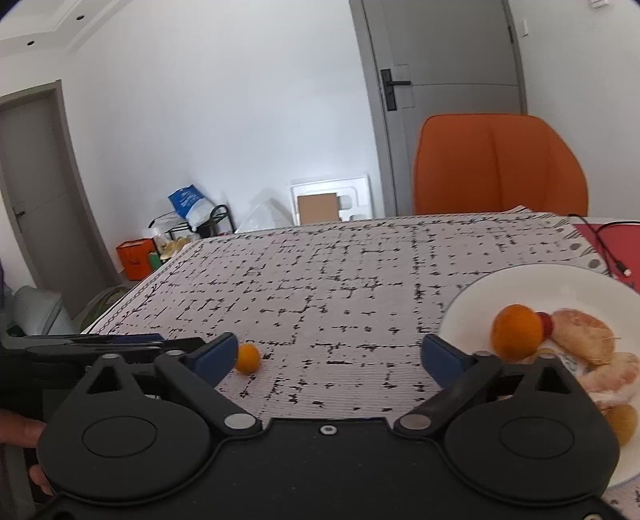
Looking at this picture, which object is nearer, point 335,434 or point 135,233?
point 335,434

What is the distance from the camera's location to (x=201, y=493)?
0.04m

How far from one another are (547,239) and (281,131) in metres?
1.57

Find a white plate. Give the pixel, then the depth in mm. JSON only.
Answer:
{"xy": [520, 280], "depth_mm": 218}

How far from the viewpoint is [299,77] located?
1.41 meters

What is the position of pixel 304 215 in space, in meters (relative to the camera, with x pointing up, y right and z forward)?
(0.288, -0.144, 1.744)

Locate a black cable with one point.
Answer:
[623, 267]

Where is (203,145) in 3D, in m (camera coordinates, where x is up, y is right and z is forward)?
(0.772, -0.811, 1.715)

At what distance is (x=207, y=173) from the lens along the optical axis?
5.918ft

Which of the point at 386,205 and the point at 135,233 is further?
the point at 135,233

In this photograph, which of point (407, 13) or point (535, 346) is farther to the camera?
point (407, 13)

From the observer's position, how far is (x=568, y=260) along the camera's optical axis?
10.61 inches

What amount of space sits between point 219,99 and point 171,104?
395 millimetres

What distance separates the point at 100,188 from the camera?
2030 millimetres

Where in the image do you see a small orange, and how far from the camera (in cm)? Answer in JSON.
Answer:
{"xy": [247, 358], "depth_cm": 22.9}

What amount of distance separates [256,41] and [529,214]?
169.3cm

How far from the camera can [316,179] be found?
1.69 m

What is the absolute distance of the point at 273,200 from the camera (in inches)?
71.15

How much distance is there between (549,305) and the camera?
0.20 metres

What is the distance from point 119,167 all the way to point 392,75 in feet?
6.92
